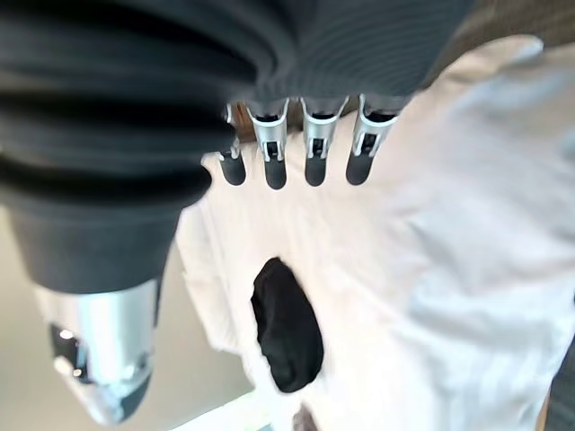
depth reading for point (552, 84)	22.1 centimetres
depth gap point (332, 188) vs point (145, 43)	30.7 centimetres
direct distance point (552, 84)–point (528, 79)	2.0 centimetres
point (528, 79) camera distance	22.2 centimetres
point (42, 285) depth from viewpoint	6.7 centimetres
